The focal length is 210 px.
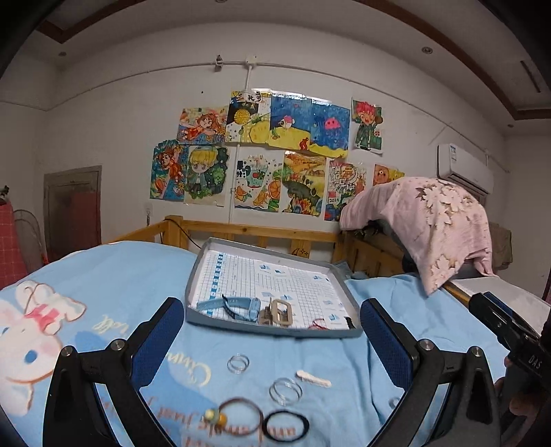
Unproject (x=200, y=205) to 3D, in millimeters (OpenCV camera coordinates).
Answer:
(-429, -207, 1202)

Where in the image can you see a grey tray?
[276, 330]

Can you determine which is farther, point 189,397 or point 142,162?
point 142,162

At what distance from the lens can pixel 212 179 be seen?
1.173 meters

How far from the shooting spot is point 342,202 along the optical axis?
4.083 feet

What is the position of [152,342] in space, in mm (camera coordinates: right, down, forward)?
(-50, 43, 71)

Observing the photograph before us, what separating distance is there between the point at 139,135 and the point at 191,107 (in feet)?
1.297

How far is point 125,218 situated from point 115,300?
47.08 inches

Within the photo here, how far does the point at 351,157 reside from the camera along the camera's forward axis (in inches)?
46.62

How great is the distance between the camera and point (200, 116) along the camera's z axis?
1078mm

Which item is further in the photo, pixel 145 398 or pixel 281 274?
pixel 281 274

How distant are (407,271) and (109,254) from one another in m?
0.912

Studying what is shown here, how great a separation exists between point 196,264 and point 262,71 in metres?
1.274

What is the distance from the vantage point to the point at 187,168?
45.18 inches

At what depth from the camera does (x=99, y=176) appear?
110.3 cm

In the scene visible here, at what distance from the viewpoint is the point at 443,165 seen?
114.0 cm

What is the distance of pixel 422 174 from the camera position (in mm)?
1223

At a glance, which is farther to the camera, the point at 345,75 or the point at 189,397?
the point at 345,75
